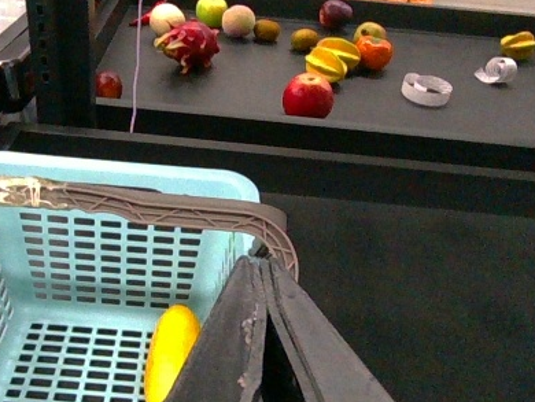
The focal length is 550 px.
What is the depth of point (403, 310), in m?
0.672
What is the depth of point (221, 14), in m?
1.414
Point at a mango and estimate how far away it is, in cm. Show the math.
Pixel: (170, 353)
Edge pixels: (144, 396), (189, 308)
Size in the image = √((189 − 144)² + (396 − 308)²) = 99 px
Physical size ≈ 9.8 cm
Distance = focal length × physical size / size in the image = 550 × 9.8 / 99 = 54.4 cm
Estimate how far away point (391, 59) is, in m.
1.381
